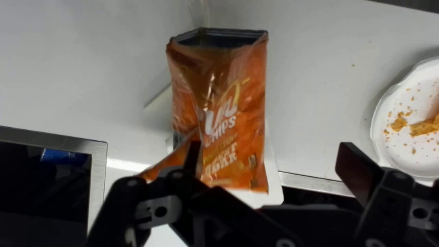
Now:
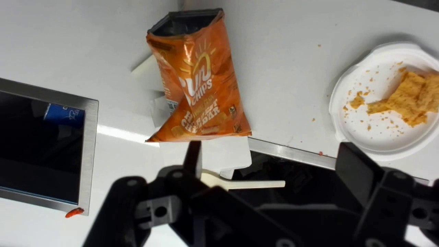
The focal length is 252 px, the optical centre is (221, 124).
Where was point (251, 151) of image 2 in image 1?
[284, 188]
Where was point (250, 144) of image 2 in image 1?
[283, 178]
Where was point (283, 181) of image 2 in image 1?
hidden
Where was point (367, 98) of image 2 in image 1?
[409, 119]
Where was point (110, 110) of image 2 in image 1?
[121, 152]
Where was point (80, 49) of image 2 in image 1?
[84, 87]
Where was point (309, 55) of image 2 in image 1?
[342, 76]
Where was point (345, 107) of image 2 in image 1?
[385, 131]
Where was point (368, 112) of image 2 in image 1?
[412, 134]
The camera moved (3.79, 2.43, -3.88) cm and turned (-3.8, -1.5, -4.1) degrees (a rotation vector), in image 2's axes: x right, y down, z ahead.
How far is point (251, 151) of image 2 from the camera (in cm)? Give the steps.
Same point in image 1: (284, 188)
Lens distortion: small
Without the rotation = (284, 188) rotated by (3.8, 1.5, 4.1) degrees = (286, 175)
Parallax in x = 286 - 251 = 35 px
Pixels from centre = 286 - 221 = 65 px
Depth = (focal length · move right - pixels from centre · move ahead) / parallax = (252 · 3.79 - 65 · (-3.88)) / 35 = (955.08 - (-252.2)) / 35 = 1207.28 / 35 = 34.5 cm
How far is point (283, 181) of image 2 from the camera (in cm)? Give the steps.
Same point in image 1: hidden, so can't triangulate
Estimated depth ≈ 36.8 cm
